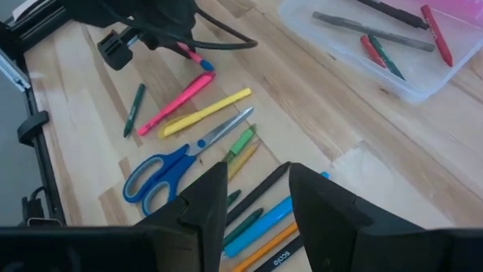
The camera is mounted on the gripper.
For the gripper to line up with the grey pen at pixel (337,20), what vertical move in the gripper frame is needed (inches)? 2.6 inches up
Where is the teal pen at pixel (141,88) left-right relative to the gripper fingers, and how far (inches)? 6.0 inches left
The orange pencil at pixel (274,244), the black pen at pixel (400,15): which is nearer to the fingertips? The orange pencil
Does the grey pen at pixel (337,20) appear on the right-hand side relative to the gripper? Yes
